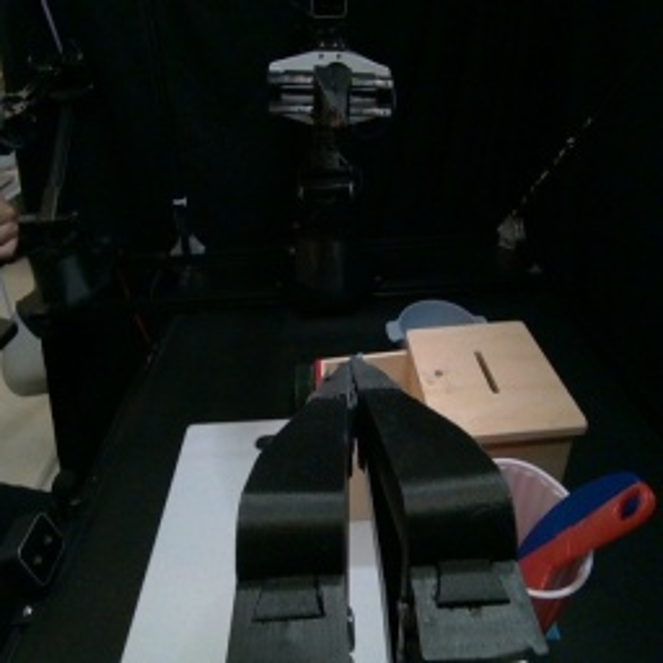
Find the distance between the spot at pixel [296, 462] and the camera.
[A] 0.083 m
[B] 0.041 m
[A]
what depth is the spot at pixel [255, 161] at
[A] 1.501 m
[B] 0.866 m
[B]
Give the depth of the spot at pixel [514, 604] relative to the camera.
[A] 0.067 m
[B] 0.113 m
[A]
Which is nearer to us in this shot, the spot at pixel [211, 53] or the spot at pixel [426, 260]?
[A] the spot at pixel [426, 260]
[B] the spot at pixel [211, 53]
[B]
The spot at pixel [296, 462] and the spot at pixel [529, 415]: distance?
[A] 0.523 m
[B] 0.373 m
[B]
